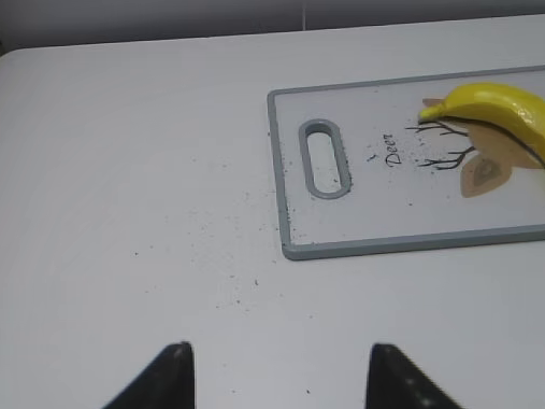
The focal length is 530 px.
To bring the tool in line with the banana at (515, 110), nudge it right.
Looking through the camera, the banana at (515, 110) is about nineteen inches away.
